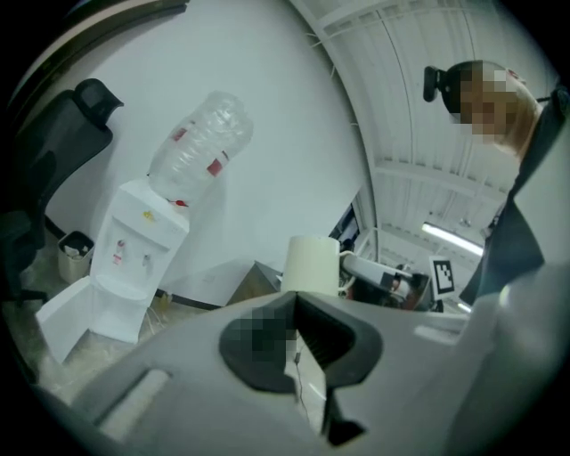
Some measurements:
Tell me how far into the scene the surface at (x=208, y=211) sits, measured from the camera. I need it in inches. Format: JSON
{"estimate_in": 32.3}
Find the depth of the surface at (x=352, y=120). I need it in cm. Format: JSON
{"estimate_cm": 134.9}
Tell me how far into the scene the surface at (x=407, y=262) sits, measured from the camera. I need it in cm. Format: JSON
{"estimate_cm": 336.3}
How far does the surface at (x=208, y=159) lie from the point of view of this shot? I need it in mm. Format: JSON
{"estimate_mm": 420}
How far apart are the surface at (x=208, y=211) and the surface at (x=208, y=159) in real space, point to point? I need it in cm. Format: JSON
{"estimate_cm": 49.1}
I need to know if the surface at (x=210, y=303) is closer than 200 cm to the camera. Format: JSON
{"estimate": true}
